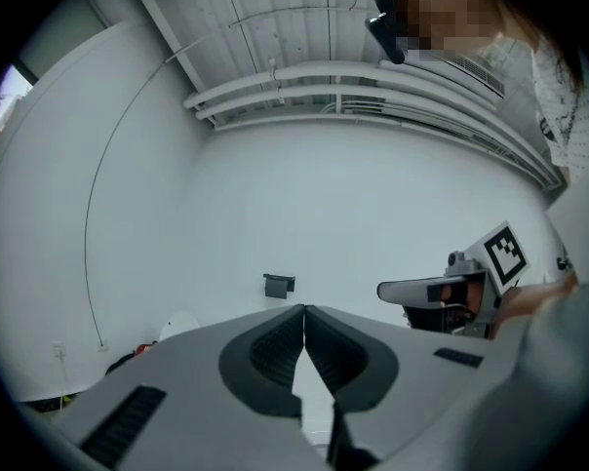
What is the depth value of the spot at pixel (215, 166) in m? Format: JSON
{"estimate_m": 1.262}
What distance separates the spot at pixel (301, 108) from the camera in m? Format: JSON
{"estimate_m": 1.329}
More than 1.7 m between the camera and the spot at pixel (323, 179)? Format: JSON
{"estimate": false}
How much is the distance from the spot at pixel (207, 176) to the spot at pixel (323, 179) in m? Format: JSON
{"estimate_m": 1.081}
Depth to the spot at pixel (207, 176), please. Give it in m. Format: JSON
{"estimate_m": 1.246}
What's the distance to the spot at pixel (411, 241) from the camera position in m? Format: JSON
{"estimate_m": 0.835}
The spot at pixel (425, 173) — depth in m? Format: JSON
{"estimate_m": 0.934}
